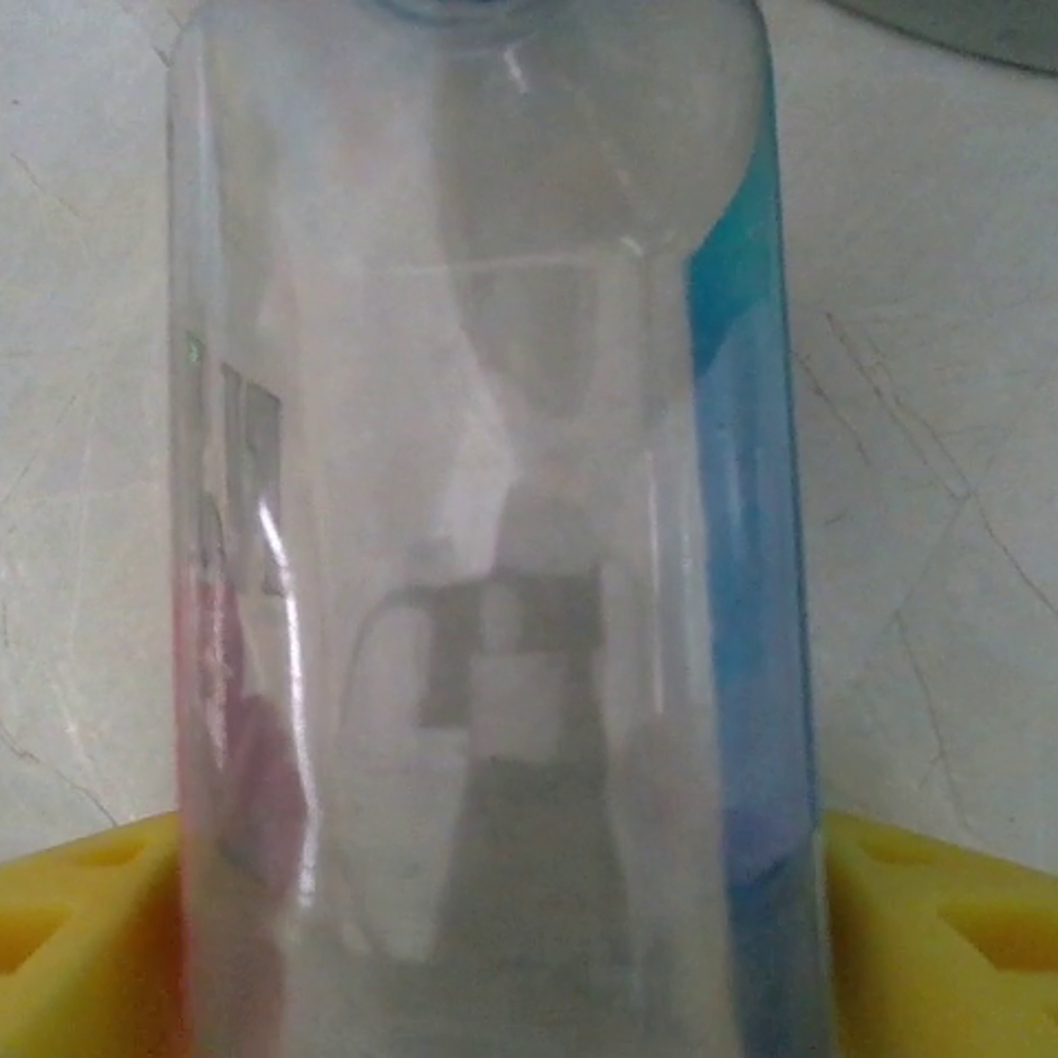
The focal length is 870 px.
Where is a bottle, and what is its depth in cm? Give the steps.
Location: (497, 748)
Endpoints: (175, 543), (796, 516)
Apparent size = √((796 - 175)² + (543 - 516)²) = 622 px
Actual size ≈ 8.3 cm
Depth = focal length × actual size / apparent size = 870 × 8.3 / 622 = 11.6 cm
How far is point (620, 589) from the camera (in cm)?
10.8
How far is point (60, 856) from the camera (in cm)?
7.8
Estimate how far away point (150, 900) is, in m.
0.073
